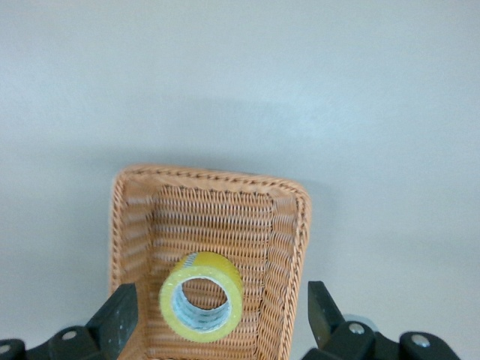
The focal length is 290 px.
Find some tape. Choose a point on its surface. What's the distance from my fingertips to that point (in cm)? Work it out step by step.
Where the fingertips would meet: at (222, 286), depth: about 16.4 cm
Tape: at (199, 325), depth: about 40.2 cm
Ahead = object depth - fingertip depth = 40.2 - 16.4 = 23.8 cm
Right of the fingertips: about -4.9 cm
Down from the fingertips: about 14.2 cm
Total distance = sqrt(ahead^2 + right^2 + down^2) = sqrt(23.8^2 + (-4.9)^2 + 14.2^2) = 28.1 cm
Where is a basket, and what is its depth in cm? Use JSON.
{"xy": [172, 211], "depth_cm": 41.3}
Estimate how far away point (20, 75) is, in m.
0.394
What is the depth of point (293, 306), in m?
0.368
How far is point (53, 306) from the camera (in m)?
0.445
